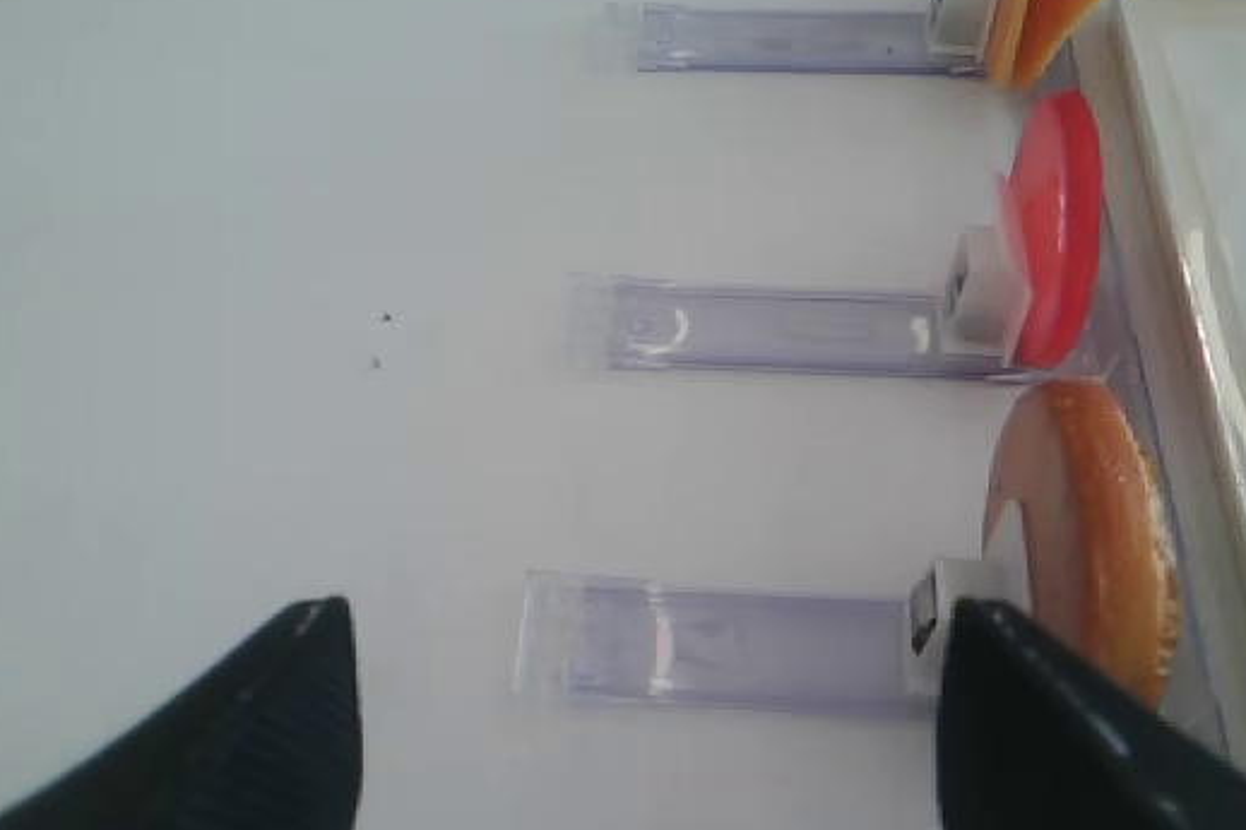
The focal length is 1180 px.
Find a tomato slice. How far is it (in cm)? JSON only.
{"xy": [1057, 172], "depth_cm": 33.2}
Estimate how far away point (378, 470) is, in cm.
36.8
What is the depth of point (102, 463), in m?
0.37
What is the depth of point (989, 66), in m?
0.45
